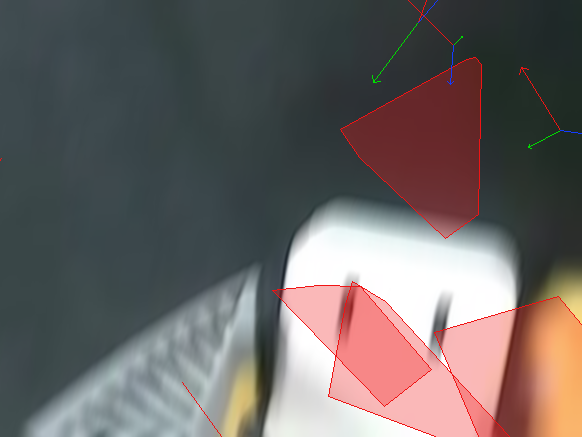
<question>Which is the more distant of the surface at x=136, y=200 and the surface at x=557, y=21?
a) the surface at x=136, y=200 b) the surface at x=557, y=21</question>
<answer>a</answer>
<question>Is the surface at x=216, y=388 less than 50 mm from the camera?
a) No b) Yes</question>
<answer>a</answer>
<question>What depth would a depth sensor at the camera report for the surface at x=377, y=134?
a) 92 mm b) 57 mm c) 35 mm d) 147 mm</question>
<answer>d</answer>
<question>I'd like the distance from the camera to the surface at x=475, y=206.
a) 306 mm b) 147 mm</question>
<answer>b</answer>
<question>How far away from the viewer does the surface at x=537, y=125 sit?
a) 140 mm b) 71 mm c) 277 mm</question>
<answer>a</answer>
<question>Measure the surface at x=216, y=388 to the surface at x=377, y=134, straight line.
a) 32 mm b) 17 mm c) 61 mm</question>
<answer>c</answer>
